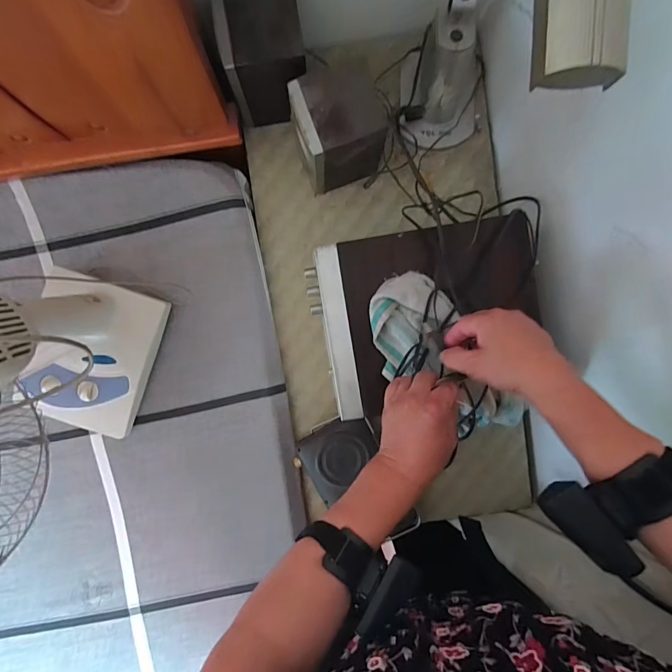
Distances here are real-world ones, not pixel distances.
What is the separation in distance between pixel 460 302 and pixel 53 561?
2.373 ft

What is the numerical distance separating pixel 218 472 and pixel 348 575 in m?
0.344

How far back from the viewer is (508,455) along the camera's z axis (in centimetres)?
64.6

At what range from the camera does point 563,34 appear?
0.252 m

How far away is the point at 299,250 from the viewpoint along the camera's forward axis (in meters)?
0.619

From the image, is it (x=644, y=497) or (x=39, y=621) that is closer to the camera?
(x=644, y=497)

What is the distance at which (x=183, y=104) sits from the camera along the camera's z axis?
475 mm

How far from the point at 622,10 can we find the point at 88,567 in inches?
34.39

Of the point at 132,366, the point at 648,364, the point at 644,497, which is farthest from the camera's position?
the point at 132,366

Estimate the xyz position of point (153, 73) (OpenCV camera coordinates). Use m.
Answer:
(-0.204, -0.292, 0.423)

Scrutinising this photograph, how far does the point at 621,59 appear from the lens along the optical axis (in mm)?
250

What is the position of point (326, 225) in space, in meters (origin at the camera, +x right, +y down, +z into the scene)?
(-0.016, -0.181, 0.623)

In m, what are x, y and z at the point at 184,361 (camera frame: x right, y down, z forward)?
(-0.241, 0.041, 0.588)

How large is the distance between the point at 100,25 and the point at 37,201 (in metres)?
0.319

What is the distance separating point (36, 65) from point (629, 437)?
673mm

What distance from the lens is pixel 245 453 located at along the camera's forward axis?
58.8 cm

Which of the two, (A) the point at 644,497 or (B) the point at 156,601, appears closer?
(A) the point at 644,497

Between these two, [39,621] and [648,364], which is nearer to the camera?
[648,364]

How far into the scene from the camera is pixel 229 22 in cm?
47.9

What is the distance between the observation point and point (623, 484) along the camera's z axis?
27.5cm

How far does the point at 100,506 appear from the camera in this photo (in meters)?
0.575

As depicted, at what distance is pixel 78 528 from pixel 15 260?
1.404 ft

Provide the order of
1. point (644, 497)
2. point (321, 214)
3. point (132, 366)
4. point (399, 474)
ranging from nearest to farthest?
1. point (644, 497)
2. point (399, 474)
3. point (132, 366)
4. point (321, 214)
